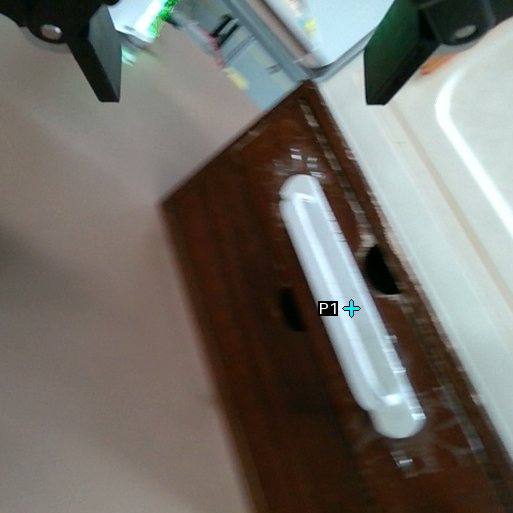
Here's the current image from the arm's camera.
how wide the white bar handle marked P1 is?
38 millimeters
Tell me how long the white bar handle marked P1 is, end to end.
210 millimeters
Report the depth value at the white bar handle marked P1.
301 millimeters
